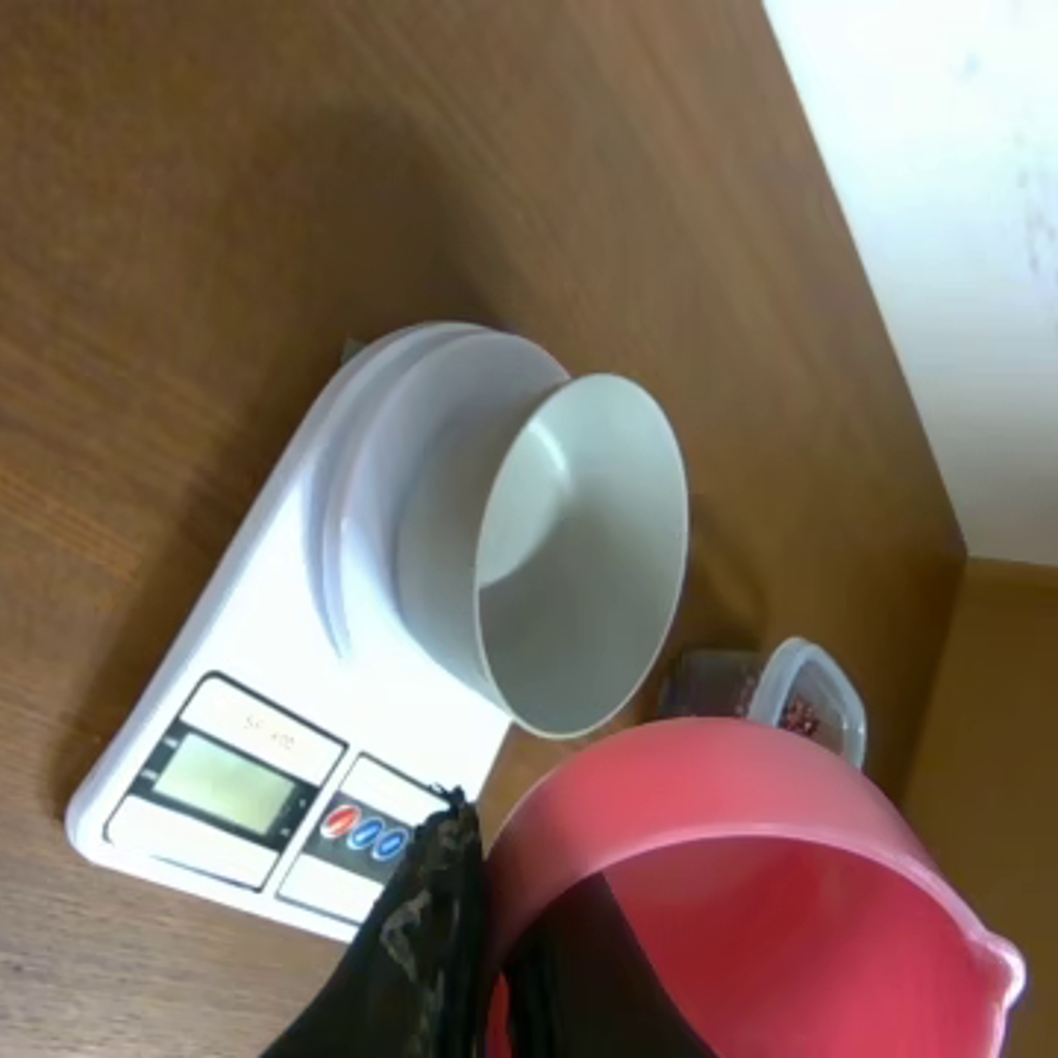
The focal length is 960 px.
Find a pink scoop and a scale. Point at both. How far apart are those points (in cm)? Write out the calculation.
Pink scoop: at (821, 950), depth ≈ 9.7 cm
Scale: at (292, 747), depth ≈ 30.9 cm
Offset in the image plane ≈ 10.8 cm
Depth offset = 30.9 - 9.7 = 21.2 cm
Straight-line distance = sqrt(offset in the image plane^2 + depth offset^2) = sqrt(10.8^2 + 21.2^2) = 23.8 cm
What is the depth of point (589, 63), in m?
0.42
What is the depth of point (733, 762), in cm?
8.4
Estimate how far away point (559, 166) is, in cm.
41.1
